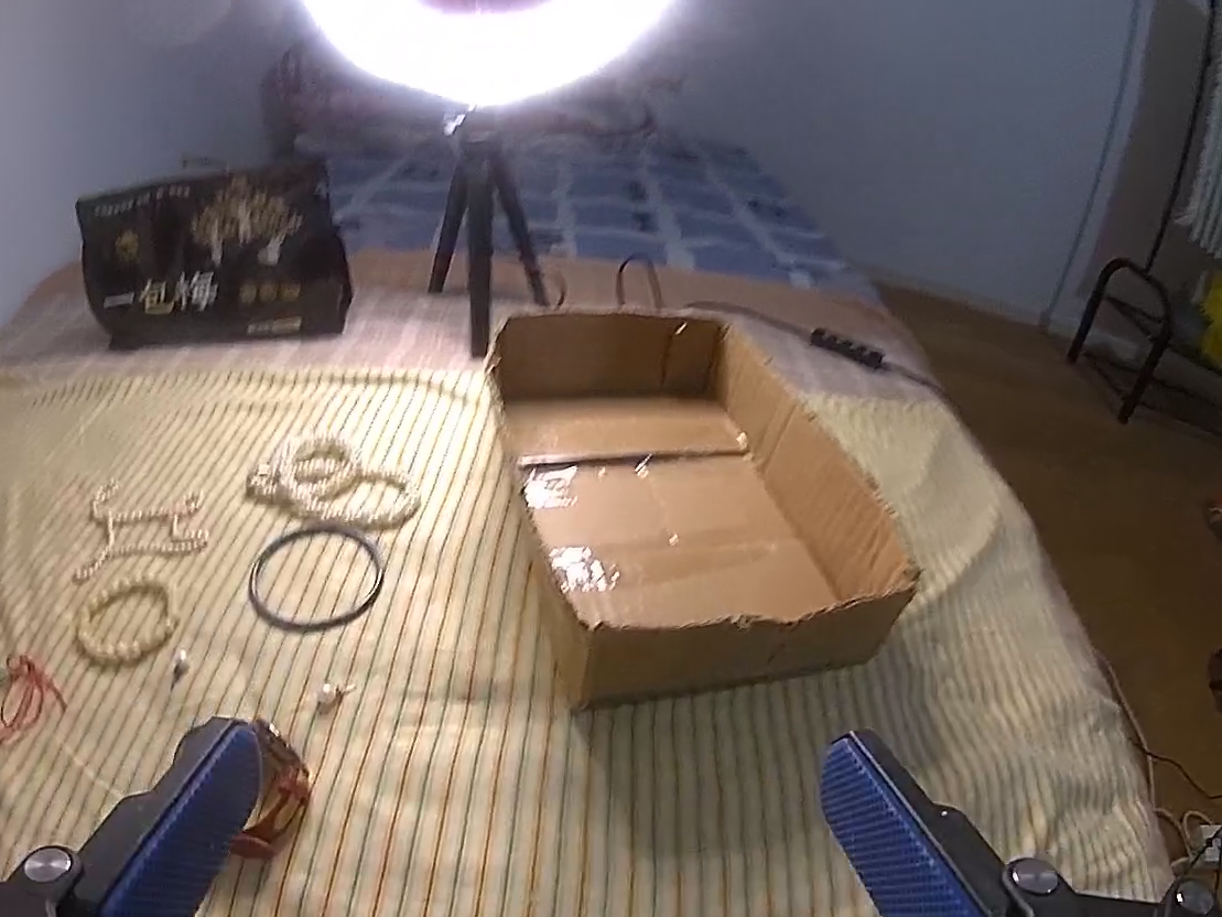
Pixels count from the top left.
Q1. Find the true width of the cardboard box at x=710, y=539.
A1. 181 mm

Q2. What's farther from the viewpoint: the cardboard box at x=710, y=539 or the tripod leg at x=503, y=171?
A2. the tripod leg

Q3. If you stretched a string from the cardboard box at x=710, y=539 straight to the black bag at x=208, y=256, how long would it be?
A3. 450 mm

Q4. If I'm looking through this camera, how far away is the black bag?
A4. 486 mm

